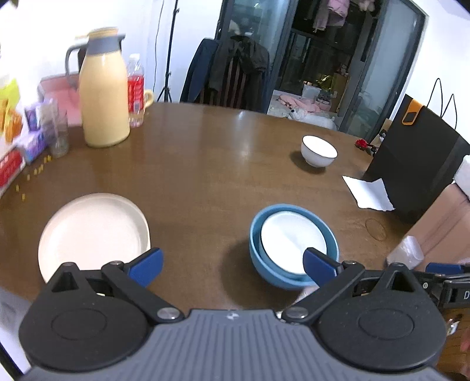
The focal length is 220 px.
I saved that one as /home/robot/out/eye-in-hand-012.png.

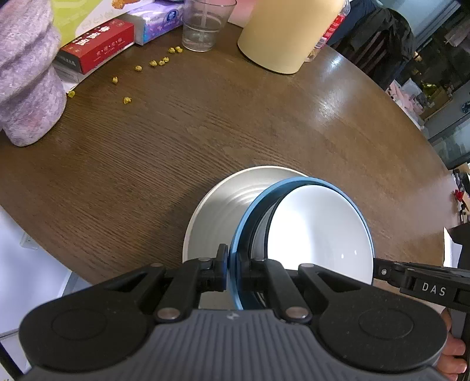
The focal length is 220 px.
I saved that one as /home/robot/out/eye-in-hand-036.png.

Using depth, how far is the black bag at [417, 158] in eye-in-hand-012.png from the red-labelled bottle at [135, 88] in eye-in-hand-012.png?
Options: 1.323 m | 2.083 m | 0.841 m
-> 0.841 m
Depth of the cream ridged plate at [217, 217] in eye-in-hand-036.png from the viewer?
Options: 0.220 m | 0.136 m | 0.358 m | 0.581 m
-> 0.220 m
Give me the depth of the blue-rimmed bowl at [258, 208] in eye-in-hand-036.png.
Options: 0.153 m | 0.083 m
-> 0.153 m
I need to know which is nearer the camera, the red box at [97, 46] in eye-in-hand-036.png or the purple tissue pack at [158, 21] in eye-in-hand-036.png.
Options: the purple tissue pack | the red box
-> the red box
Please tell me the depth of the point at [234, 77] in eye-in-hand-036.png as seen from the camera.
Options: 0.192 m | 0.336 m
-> 0.336 m
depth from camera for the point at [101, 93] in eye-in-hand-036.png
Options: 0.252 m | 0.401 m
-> 0.252 m
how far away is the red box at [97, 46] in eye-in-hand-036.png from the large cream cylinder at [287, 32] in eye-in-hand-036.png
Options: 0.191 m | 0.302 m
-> 0.302 m
